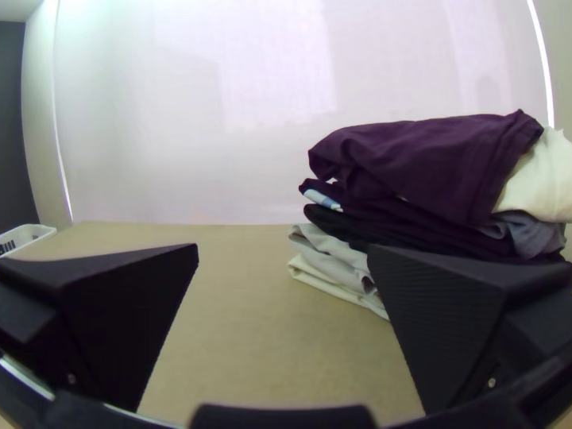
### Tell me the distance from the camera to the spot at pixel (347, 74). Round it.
57 centimetres

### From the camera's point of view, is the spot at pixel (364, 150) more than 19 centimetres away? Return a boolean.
true

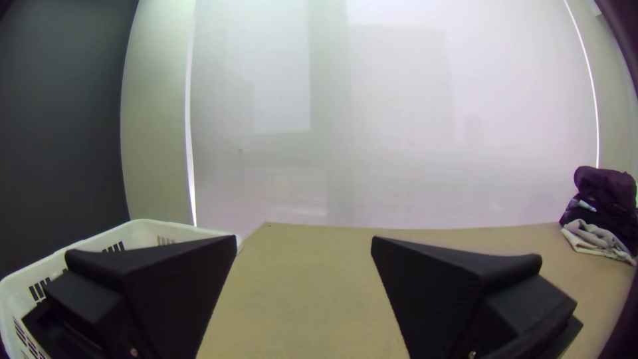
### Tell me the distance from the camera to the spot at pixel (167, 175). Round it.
85 centimetres

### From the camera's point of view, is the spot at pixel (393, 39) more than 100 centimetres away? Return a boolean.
false

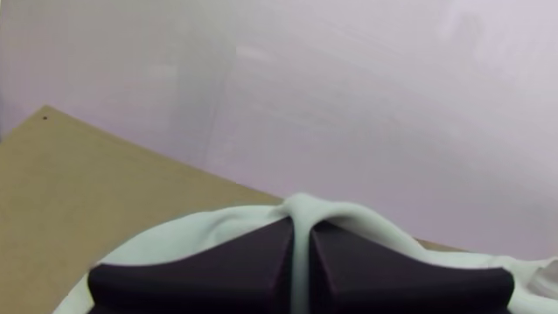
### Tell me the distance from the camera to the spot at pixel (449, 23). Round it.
35 centimetres

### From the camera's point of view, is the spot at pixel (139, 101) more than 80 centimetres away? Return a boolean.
false

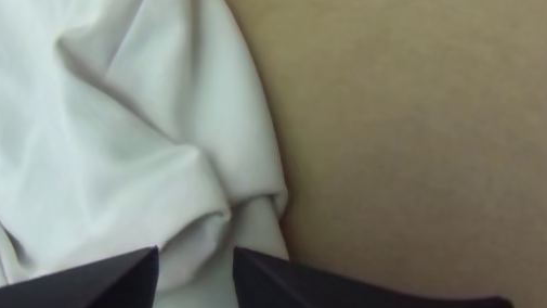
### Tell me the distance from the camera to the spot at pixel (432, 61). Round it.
13 centimetres

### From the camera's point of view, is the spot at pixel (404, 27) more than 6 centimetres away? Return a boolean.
true

